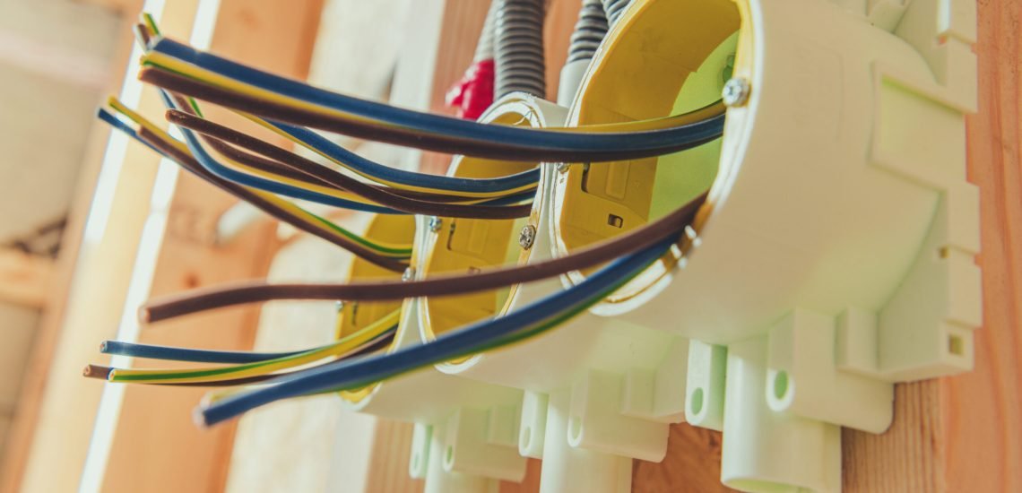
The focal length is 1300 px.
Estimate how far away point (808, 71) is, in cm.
28.3
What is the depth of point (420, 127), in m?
0.286
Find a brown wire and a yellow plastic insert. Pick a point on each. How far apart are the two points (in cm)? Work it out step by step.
Brown wire: pixel (385, 132), depth ≈ 28.1 cm
Yellow plastic insert: pixel (474, 247), depth ≈ 41.3 cm
Difference in the image plane ≈ 3.0 cm
Depth difference = 41.3 − 28.1 = 13.2 cm
Total distance = √(difference in the image plane² + depth difference²) = √(3.0² + 13.2²) = 13.5 cm
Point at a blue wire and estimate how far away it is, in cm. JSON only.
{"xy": [451, 124], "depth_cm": 29.0}
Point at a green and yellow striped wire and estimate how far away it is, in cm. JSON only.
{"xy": [276, 200], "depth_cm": 36.3}
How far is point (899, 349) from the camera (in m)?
0.292
